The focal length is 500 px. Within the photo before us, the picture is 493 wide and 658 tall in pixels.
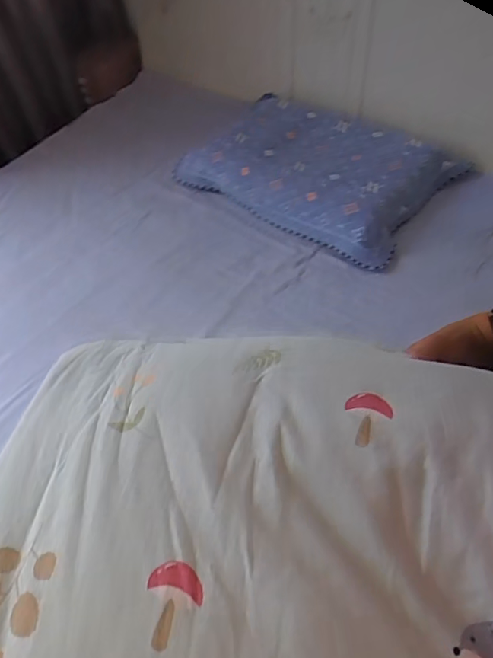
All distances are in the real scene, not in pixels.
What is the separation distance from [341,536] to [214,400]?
14.5 centimetres

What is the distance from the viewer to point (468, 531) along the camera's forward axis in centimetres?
33.8

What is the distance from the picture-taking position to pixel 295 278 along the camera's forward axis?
4.201 feet

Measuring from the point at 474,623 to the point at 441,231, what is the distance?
1093 mm

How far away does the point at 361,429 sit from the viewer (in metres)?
0.377

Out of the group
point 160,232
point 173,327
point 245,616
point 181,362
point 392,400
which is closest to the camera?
point 245,616

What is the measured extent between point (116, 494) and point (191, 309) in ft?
3.012

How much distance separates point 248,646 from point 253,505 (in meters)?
0.085

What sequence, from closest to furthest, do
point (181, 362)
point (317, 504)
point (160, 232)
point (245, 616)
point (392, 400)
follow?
1. point (245, 616)
2. point (317, 504)
3. point (392, 400)
4. point (181, 362)
5. point (160, 232)

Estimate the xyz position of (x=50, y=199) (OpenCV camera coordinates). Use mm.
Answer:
(-621, -409, 1578)

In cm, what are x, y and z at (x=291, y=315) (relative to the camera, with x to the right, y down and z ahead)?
(10.8, -3.2, 118.8)

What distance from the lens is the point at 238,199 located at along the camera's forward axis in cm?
149.5

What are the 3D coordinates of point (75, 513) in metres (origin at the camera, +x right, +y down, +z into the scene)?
(-0.123, 0.133, 0.358)

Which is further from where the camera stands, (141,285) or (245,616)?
(141,285)

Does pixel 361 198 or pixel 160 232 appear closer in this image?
pixel 361 198

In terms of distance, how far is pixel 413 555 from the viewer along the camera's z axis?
34.4 centimetres

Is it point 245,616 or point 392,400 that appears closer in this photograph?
point 245,616

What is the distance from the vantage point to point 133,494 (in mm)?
358

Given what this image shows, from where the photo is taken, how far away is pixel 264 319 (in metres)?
1.198

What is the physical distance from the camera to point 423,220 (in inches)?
51.55

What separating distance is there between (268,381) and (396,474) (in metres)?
0.127

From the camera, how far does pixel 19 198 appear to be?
1525 mm
